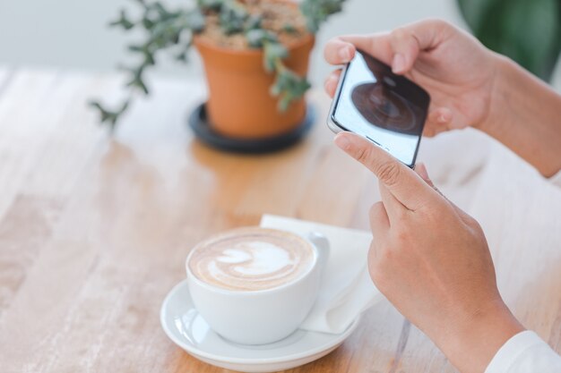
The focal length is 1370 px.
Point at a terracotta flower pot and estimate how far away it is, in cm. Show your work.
Location: (249, 90)
Opposite edges: (206, 76), (305, 108)
Apparent size = sqrt((305 - 206)^2 + (108 - 76)^2) = 104 px
Physical size: about 9.9 cm
Distance = focal length * physical size / apparent size = 1370 * 9.9 / 104 = 130.4 cm
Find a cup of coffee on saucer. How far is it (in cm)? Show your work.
Location: (255, 283)
Opposite edges: (191, 295), (323, 267)
Apparent size = sqrt((323 - 191)^2 + (295 - 267)^2) = 135 px
Physical size: about 9.8 cm
Distance = focal length * physical size / apparent size = 1370 * 9.8 / 135 = 99.5 cm
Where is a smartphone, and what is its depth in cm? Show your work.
Location: (380, 106)
Opposite edges: (342, 71), (418, 144)
Apparent size = sqrt((418 - 342)^2 + (144 - 71)^2) = 105 px
Physical size: about 8.5 cm
Distance = focal length * physical size / apparent size = 1370 * 8.5 / 105 = 110.9 cm
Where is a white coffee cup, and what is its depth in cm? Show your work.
Location: (261, 303)
Opposite edges: (203, 317), (318, 283)
Apparent size = sqrt((318 - 203)^2 + (317 - 283)^2) = 120 px
Physical size: about 8.6 cm
Distance = focal length * physical size / apparent size = 1370 * 8.6 / 120 = 98.2 cm
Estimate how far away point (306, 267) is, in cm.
99.9
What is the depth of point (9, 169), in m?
1.270
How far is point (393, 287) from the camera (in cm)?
96.8
